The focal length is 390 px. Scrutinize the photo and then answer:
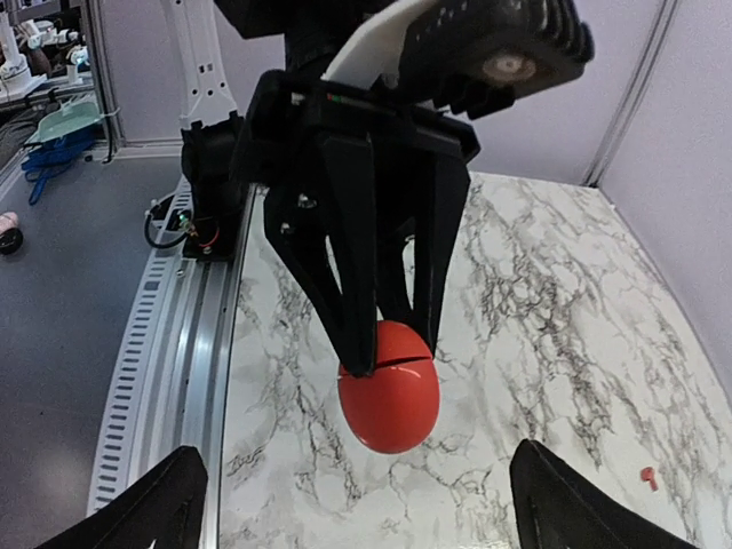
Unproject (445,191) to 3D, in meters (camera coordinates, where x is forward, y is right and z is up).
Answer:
(0.144, 0.034, 0.030)

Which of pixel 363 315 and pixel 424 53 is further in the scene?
pixel 363 315

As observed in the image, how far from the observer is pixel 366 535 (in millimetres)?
283

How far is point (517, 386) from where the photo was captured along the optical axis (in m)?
0.40

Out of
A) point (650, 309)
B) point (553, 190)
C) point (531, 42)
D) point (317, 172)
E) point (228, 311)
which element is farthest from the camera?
point (553, 190)

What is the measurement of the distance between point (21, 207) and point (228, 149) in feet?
1.42

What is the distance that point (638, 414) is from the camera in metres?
0.38

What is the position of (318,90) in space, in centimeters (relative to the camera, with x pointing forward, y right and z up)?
(12.8, -1.3, 6.4)

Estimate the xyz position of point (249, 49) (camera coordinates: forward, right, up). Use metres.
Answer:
(0.563, -0.175, 0.366)

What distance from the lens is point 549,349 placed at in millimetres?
441

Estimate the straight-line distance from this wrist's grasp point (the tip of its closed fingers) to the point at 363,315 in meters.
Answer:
0.05

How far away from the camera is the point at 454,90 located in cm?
10.6

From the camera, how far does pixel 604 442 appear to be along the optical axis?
1.172ft

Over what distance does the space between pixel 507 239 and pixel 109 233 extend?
1.938 feet

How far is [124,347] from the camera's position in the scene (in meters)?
0.38

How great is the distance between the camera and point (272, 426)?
344 millimetres

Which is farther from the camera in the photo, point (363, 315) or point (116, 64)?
point (116, 64)

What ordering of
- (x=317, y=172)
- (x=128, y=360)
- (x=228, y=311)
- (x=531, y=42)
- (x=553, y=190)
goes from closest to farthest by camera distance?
(x=531, y=42)
(x=317, y=172)
(x=128, y=360)
(x=228, y=311)
(x=553, y=190)

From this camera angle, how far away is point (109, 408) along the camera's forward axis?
12.83 inches

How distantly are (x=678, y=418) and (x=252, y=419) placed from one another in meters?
0.54

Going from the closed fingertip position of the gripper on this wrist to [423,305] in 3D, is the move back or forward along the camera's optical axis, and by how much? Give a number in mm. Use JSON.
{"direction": "forward", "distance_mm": 49}

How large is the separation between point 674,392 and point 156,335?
0.67 m

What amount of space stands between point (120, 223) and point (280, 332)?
12.11 inches

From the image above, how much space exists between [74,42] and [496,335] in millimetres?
1205

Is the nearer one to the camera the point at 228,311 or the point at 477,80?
the point at 477,80

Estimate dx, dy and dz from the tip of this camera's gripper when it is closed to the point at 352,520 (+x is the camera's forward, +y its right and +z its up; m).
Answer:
(0.198, -0.004, -0.161)

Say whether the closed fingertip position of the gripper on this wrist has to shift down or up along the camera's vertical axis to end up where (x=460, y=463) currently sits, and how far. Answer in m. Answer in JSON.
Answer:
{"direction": "down", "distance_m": 0.130}
